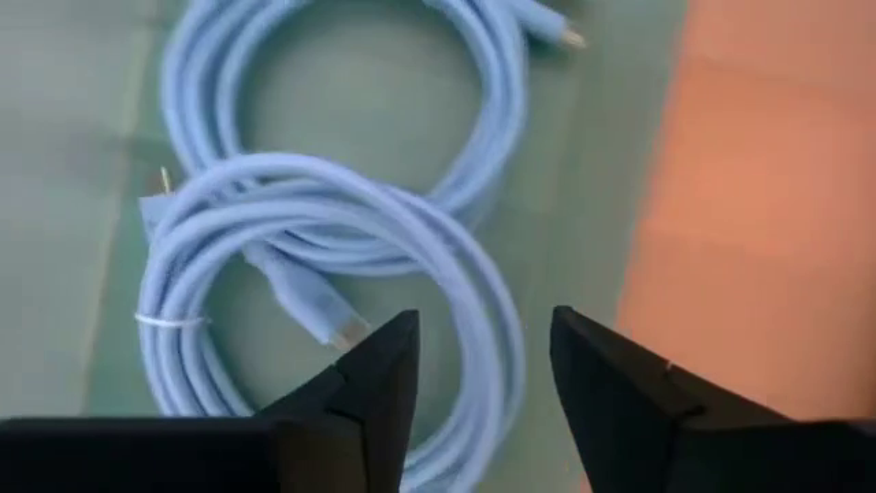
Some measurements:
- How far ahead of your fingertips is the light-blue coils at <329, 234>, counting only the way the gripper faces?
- 6.7 cm.
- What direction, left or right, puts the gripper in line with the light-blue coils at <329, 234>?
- Left.
